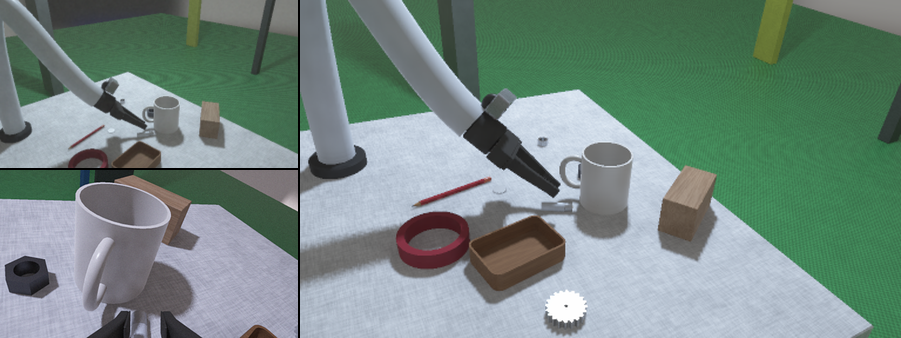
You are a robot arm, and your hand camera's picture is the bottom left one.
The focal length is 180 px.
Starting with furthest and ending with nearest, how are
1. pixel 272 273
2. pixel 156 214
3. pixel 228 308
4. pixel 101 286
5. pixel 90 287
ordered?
pixel 272 273, pixel 228 308, pixel 156 214, pixel 101 286, pixel 90 287

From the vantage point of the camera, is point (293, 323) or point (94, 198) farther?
point (293, 323)

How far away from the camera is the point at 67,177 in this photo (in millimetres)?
2011

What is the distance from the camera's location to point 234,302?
23.3 cm

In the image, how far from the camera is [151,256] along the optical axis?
0.165m

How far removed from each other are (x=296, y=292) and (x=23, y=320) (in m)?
0.359

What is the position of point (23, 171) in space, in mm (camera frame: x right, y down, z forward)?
(-1246, -816, 1832)

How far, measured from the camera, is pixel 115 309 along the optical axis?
0.181 metres

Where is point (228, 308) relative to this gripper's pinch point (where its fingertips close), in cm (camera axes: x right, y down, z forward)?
(9.9, 1.6, 8.4)

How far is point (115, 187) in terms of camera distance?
188 mm

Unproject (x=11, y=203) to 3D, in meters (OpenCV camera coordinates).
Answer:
(-0.200, -0.073, 0.268)

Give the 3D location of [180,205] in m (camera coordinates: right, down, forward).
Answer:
(0.046, -0.070, 0.268)

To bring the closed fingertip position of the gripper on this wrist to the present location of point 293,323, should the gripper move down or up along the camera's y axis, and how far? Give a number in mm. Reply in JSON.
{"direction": "down", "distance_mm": 37}

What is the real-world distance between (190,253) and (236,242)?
0.134m

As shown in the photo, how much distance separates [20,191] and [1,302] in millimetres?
1766

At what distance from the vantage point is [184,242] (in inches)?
12.28

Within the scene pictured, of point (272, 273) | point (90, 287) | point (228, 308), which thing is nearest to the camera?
point (90, 287)

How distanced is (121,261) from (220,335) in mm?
129

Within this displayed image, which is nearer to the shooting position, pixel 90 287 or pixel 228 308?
pixel 90 287

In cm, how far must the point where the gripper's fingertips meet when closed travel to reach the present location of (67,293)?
8.9

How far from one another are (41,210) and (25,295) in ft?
0.513

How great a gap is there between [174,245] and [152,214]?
0.112m

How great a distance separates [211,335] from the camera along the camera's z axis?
18.7 cm

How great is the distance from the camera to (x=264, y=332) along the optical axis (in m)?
0.174

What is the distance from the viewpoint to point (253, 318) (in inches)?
8.66

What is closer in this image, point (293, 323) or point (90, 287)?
point (90, 287)

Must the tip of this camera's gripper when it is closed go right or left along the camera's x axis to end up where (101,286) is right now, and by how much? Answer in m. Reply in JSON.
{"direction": "left", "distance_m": 0.040}
